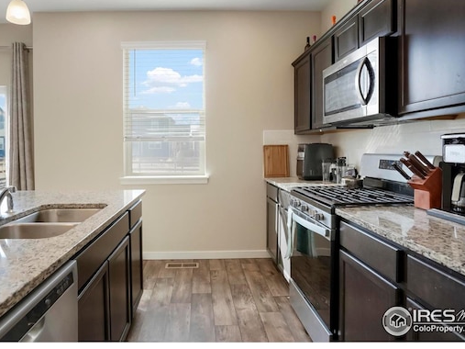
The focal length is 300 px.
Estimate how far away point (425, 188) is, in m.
1.516
